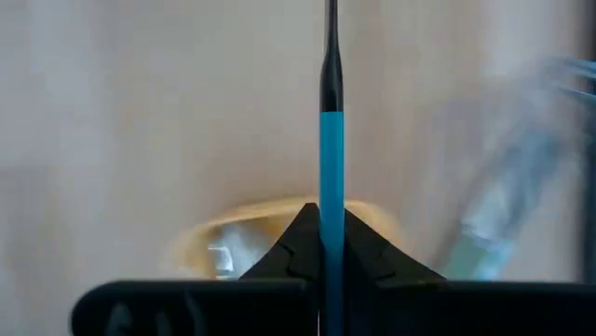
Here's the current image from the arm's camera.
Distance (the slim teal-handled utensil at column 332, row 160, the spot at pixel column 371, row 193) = 0.207 m.
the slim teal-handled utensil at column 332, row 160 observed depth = 0.074 m.
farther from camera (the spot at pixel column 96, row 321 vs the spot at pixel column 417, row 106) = The spot at pixel column 417, row 106.
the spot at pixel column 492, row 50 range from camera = 0.269 m.
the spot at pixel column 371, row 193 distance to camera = 0.272 m.
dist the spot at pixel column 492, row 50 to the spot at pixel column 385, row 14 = 0.103 m.
